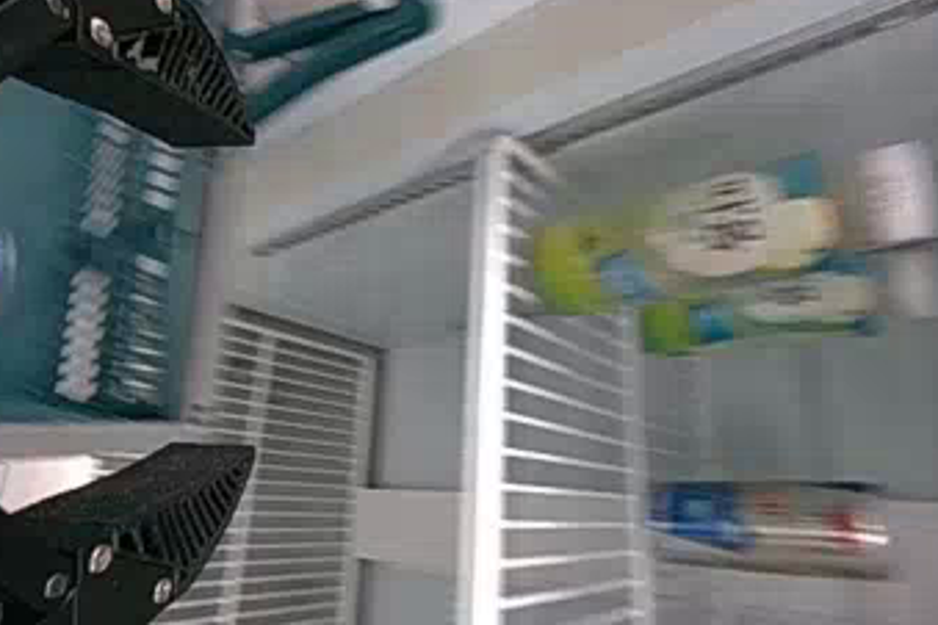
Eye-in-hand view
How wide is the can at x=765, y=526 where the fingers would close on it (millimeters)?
Around 50 millimeters.
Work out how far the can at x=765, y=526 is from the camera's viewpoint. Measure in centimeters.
Around 34.5 centimeters.
